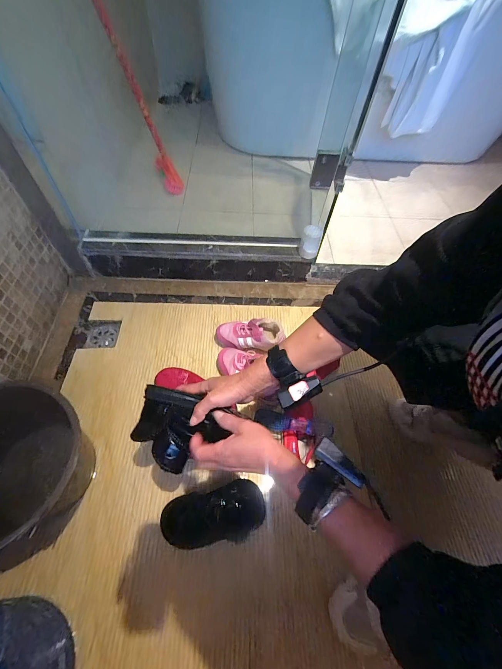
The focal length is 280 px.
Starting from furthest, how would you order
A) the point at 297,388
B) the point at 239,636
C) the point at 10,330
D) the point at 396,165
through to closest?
the point at 396,165 → the point at 10,330 → the point at 239,636 → the point at 297,388

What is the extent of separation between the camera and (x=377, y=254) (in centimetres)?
105.5

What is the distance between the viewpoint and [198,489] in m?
0.612

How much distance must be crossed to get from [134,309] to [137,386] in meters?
0.269

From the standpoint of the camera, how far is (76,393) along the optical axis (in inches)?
28.17

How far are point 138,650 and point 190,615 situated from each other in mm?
92

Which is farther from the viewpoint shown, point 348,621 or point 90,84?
point 90,84

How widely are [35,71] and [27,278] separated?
0.826 metres

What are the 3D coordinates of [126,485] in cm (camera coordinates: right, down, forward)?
(-27.5, 33.5, 61.4)

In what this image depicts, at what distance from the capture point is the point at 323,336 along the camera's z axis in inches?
16.01

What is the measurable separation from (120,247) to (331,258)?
0.732 meters

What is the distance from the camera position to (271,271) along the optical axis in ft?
3.068

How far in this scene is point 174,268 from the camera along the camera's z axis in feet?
3.031

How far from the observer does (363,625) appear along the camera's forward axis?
1.615 feet

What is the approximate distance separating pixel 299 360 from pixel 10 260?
752 millimetres

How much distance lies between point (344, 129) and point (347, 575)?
191.4 cm

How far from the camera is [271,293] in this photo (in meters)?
0.941

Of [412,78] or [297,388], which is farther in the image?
[412,78]

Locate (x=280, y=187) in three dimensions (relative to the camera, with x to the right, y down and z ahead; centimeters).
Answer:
(14.6, -72.9, 137.2)

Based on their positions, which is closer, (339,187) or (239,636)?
(239,636)

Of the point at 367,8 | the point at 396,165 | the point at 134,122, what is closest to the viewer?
the point at 367,8

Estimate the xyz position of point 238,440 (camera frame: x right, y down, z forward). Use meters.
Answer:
(-0.017, 0.147, 0.385)

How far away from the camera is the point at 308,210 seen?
1191 millimetres
